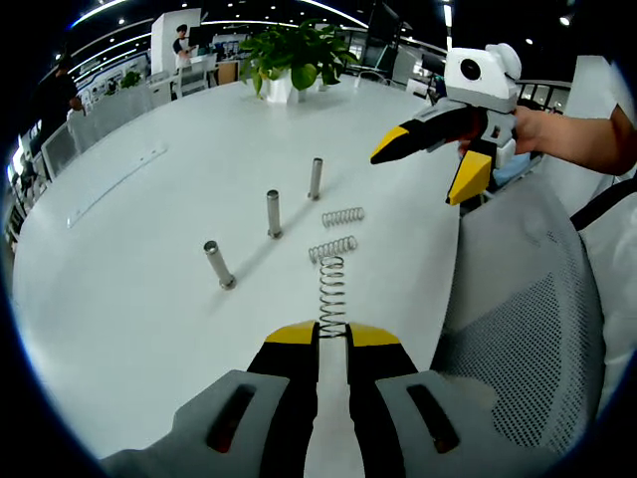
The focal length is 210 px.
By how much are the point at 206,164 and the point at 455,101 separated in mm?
377

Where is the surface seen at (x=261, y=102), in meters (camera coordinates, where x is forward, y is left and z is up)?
(0.583, 0.222, 0.436)

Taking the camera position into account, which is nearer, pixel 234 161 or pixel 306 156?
pixel 234 161

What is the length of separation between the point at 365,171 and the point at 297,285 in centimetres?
23.7

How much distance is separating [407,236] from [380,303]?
106 mm

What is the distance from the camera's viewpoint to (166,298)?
0.517 feet

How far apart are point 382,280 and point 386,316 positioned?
4.0 cm

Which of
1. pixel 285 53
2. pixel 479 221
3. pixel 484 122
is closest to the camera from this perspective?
pixel 484 122

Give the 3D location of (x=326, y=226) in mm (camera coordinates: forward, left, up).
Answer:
(251, 1, 7)

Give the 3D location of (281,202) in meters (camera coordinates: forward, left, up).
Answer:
(0.267, 0.060, 0.039)

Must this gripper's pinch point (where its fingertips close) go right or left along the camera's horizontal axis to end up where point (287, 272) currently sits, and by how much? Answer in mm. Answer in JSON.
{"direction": "left", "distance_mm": 43}

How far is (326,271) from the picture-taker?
0.690ft

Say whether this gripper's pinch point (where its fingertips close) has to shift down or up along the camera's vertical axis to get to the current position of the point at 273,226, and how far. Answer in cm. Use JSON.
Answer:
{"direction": "up", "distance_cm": 6.5}

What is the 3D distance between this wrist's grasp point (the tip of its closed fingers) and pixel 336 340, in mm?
61

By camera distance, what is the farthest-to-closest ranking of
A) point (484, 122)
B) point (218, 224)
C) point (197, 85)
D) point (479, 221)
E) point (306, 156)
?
point (197, 85), point (306, 156), point (479, 221), point (218, 224), point (484, 122)

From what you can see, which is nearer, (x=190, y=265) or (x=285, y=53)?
(x=190, y=265)

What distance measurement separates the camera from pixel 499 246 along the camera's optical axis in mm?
210

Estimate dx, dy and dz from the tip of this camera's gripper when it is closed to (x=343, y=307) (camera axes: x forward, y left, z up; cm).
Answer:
(7.2, -1.2, -1.1)

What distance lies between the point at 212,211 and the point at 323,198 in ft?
0.493

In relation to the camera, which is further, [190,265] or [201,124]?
[201,124]

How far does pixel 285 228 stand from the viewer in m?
0.240

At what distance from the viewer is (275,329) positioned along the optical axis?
6.47 inches

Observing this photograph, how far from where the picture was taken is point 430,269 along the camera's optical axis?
0.229 metres

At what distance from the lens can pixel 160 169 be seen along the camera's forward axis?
0.945 feet

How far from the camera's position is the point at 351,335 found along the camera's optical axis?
96mm

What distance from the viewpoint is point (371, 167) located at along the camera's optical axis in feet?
1.184

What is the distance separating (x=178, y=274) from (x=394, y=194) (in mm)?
313
